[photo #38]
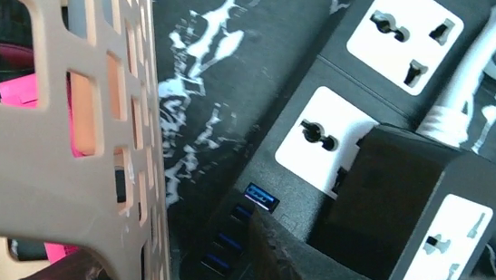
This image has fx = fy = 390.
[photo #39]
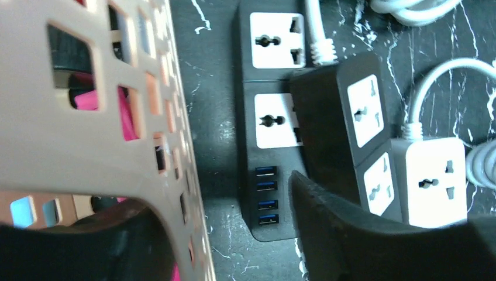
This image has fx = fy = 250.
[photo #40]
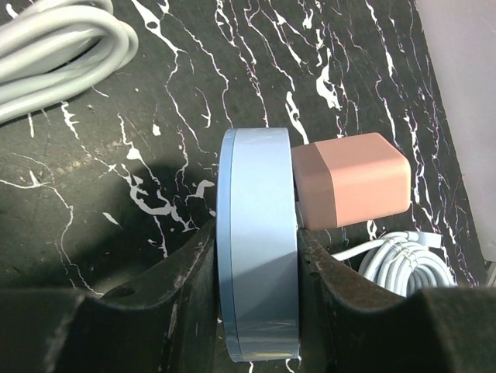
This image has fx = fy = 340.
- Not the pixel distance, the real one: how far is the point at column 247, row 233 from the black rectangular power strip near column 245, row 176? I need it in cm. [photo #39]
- Close to 5.6 centimetres.
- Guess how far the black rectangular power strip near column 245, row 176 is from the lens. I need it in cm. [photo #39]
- It's roughly 16.3 centimetres from the lens.
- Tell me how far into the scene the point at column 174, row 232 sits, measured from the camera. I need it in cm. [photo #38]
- Approximately 17.5 centimetres.
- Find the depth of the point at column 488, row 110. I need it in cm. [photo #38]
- Somewhere near 19.3 centimetres.
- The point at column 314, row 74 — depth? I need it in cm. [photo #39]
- The depth is 14.0 centimetres.
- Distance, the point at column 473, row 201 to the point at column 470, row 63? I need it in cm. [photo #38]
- roughly 6.0 centimetres
